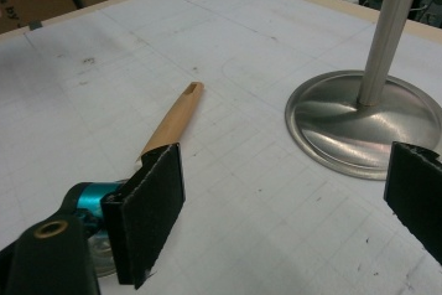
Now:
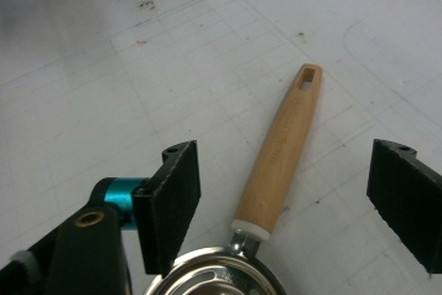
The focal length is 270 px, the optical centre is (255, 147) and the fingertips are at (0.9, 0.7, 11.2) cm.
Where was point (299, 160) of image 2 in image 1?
[181, 132]
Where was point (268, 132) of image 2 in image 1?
[162, 121]
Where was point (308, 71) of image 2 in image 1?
[193, 85]
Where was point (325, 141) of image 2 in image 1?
[202, 123]
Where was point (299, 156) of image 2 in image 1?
[181, 129]
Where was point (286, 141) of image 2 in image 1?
[172, 121]
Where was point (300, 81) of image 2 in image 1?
[186, 90]
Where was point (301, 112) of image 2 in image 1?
[183, 107]
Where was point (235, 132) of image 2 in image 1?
[146, 125]
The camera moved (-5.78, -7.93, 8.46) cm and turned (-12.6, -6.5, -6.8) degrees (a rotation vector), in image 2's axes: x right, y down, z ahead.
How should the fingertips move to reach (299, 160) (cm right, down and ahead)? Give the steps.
In image 1: (181, 132)
Lens distortion: small
Without the rotation = (181, 132) rotated by (12.6, 6.5, 6.8) degrees = (217, 65)
Shift in y = 65 - 160 = -95 px
Pixels from centre = 65 - 147 = -82 px
Depth = (focal length × move down - pixels from centre × move ahead) / shift = (270 × (-7.93) - (-82) × 8.46) / (-95) = (-2141.1 - (-693.72)) / (-95) = -1447.38 / (-95) = 15.2 cm
Right of the camera = (x - centre x) × depth / focal length = (299 - 255) × 15.2 / 270 = 2.5 cm
Down from the camera = (y - centre y) × depth / focal length = (160 - 147) × 15.2 / 270 = 0.7 cm
Offset = (right, down, depth) - fingertips = (2.5, 0.7, 15.2) - (0.9, 0.7, 11.2) = (1.6, 0.0, 4.0) cm
Between the fingers? no
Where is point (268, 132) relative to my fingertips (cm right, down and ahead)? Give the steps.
In image 1: (162, 121)
Lens distortion: small
Without the rotation = (162, 121) rotated by (12.6, 6.5, 6.8) degrees = (199, 51)
Shift in y = 51 - 132 = -81 px
Pixels from centre = 51 - 147 = -96 px
Depth = (focal length × move down - pixels from centre × move ahead) / shift = (270 × (-7.93) - (-96) × 8.46) / (-81) = (-2141.1 - (-812.16)) / (-81) = -1328.94 / (-81) = 16.4 cm
Right of the camera = (x - centre x) × depth / focal length = (268 - 255) × 16.4 / 270 = 0.8 cm
Down from the camera = (y - centre y) × depth / focal length = (132 - 147) × 16.4 / 270 = -0.9 cm
Offset = (right, down, depth) - fingertips = (0.8, -0.9, 16.4) - (0.9, 0.7, 11.2) = (-0.1, -1.6, 5.2) cm
Between the fingers? no
